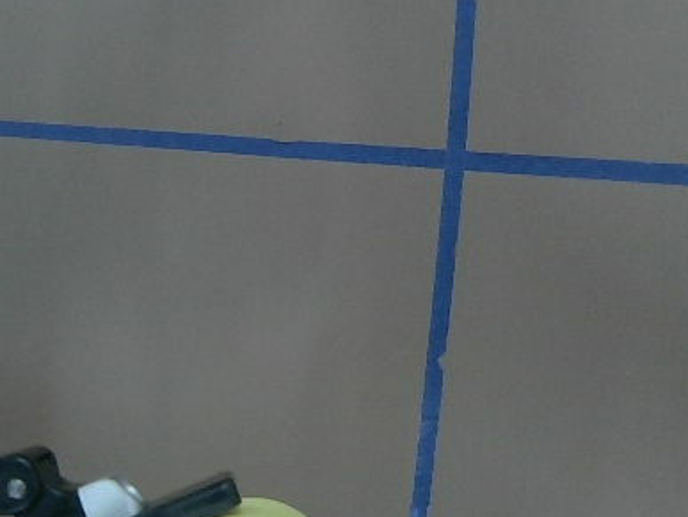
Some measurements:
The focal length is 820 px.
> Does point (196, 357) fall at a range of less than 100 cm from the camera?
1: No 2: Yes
2
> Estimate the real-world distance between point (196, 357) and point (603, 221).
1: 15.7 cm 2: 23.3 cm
2
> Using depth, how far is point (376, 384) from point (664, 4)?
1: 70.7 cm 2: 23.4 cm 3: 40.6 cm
2
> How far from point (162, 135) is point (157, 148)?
0.8 cm
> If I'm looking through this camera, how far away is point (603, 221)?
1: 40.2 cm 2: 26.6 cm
1
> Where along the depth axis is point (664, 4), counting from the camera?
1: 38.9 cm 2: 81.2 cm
1
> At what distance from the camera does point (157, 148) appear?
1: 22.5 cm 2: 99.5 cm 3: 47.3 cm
3
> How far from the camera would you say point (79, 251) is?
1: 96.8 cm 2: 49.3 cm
2
